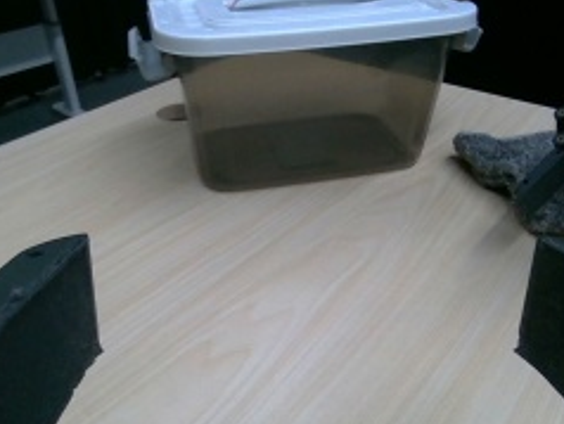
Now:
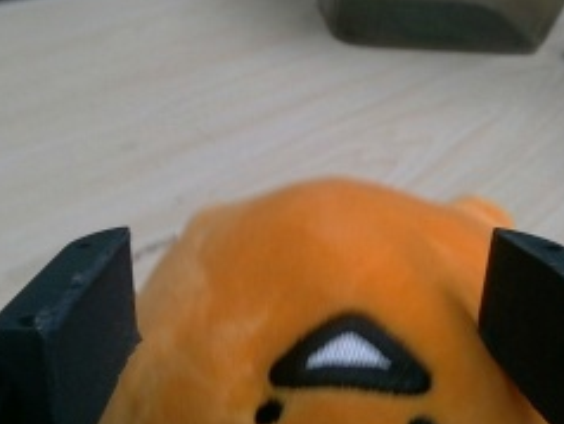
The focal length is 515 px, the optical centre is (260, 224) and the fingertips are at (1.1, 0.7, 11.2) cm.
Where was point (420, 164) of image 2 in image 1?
[276, 349]
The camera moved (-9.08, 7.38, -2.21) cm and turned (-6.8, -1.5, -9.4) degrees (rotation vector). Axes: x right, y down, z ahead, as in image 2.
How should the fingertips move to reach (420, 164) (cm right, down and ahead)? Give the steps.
Match in image 1: (276, 349)
Lens distortion: small
Without the rotation = (276, 349) rotated by (6.8, 1.5, 9.4) degrees = (274, 288)
Parallax in x = 274 - 420 = -146 px
Pixels from centre = 274 - 260 = 14 px
Depth = (focal length · move right - pixels from centre · move ahead) / parallax = (515 · (-9.08) - 14 · (-2.21)) / (-146) = (-4676.2 - (-30.94)) / (-146) = -4645.26 / (-146) = 31.8 cm
Right of the camera = (x - centre x) · depth / focal length = (420 - 260) · 31.8 / 515 = 9.9 cm
Down from the camera = (y - centre y) · depth / focal length = (164 - 224) · 31.8 / 515 = -3.7 cm
Offset = (right, down, depth) - fingertips = (9.9, -3.7, 31.8) - (1.1, 0.7, 11.2) = (8.8, -4.4, 20.6) cm
Between the fingers? no
